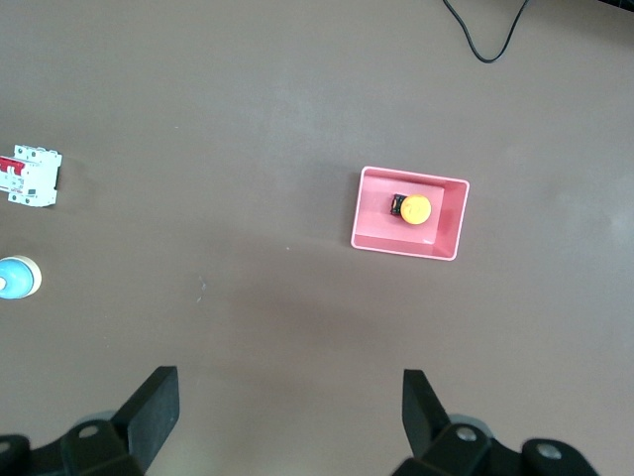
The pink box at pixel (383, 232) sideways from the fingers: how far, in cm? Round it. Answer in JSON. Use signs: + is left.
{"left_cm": -11}
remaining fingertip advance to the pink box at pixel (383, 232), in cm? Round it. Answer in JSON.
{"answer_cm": 42}
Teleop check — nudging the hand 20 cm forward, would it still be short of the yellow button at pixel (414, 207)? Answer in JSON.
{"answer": true}
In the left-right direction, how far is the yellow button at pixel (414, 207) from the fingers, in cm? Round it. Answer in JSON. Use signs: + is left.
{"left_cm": -14}
